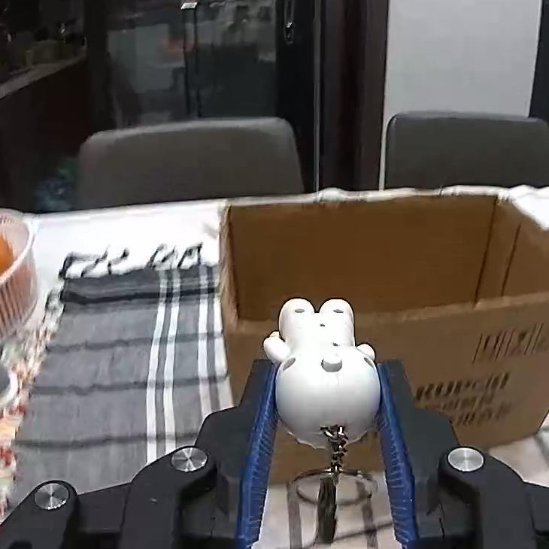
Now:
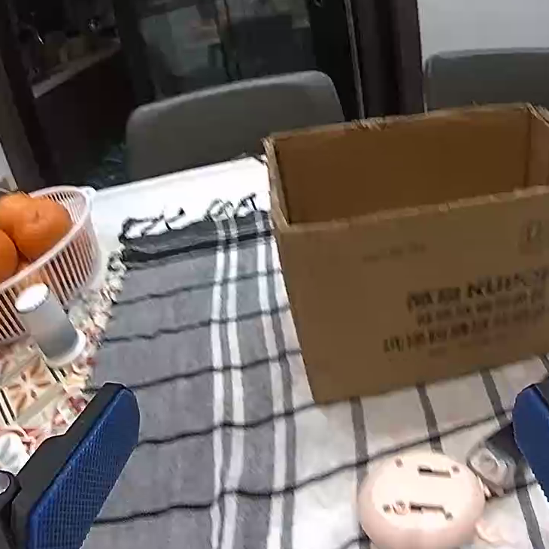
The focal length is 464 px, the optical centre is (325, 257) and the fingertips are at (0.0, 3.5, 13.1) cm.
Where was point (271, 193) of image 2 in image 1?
[220, 267]
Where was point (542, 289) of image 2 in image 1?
[492, 394]
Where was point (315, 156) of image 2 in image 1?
[269, 230]
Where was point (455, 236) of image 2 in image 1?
[410, 346]
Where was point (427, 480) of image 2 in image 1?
out of view
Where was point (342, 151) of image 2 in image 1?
[297, 227]
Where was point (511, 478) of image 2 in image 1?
out of view
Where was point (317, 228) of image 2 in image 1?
[268, 326]
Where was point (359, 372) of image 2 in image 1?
[297, 461]
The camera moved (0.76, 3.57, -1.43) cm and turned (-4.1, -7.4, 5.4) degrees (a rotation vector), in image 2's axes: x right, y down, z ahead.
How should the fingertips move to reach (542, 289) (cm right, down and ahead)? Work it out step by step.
Match in image 1: (492, 394)
Lens distortion: too large to triangulate
Depth by eye ≈ 28.2 cm
Right of the camera ≈ 14.4 cm
Down from the camera ≈ 2.2 cm
From the fingertips = (right, down, depth) - fingertips = (14.4, 2.2, 28.2) - (0.0, 3.5, 13.1) = (14.4, -1.3, 15.1) cm
Between the fingers? no
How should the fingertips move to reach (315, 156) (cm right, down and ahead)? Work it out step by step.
Match in image 1: (269, 230)
Lens distortion: small
Without the rotation = (269, 230) rotated by (4.1, 7.4, -5.4) degrees = (325, 199)
Parallax in y = 199 - 156 = 43 px
Pixels from centre = 199 - 257 = -58 px
Depth = (focal length · move down - pixels from centre · move ahead) / parallax = (464 · 3.57 - (-58) · (-1.43)) / 43 = (1656.48 - 82.94) / 43 = 1573.54 / 43 = 36.6 cm
Right of the camera ≈ -0.8 cm
Down from the camera ≈ -8.2 cm
From the fingertips = (right, down, depth) - fingertips = (-0.8, -8.2, 36.6) - (0.0, 3.5, 13.1) = (-0.8, -11.7, 23.5) cm
Between the fingers? no
